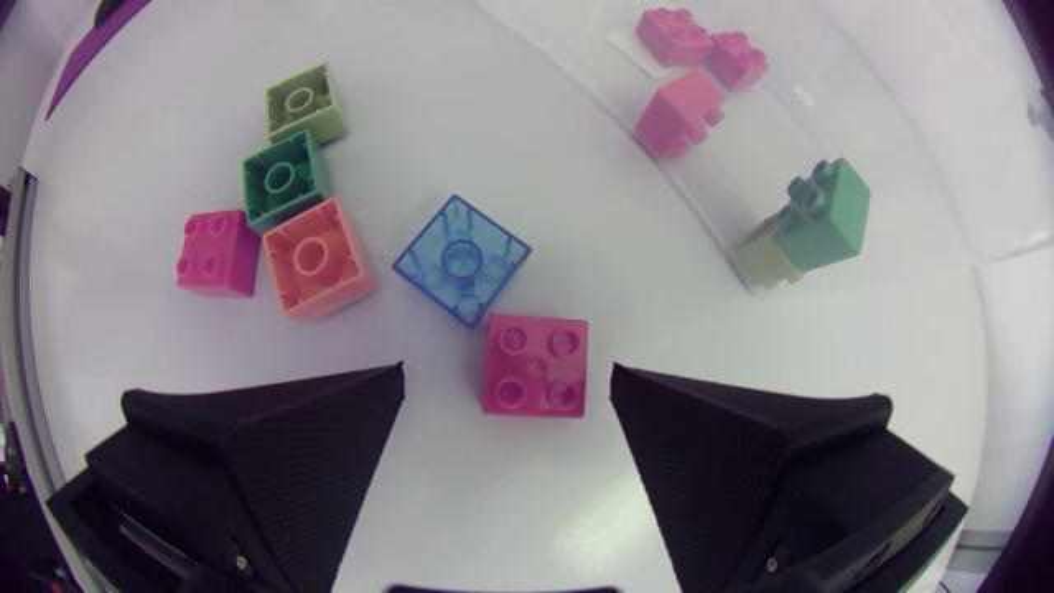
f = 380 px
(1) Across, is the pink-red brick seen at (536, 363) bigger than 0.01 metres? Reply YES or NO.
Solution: YES
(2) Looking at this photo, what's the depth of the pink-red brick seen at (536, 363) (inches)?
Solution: Roughly 4.4 inches
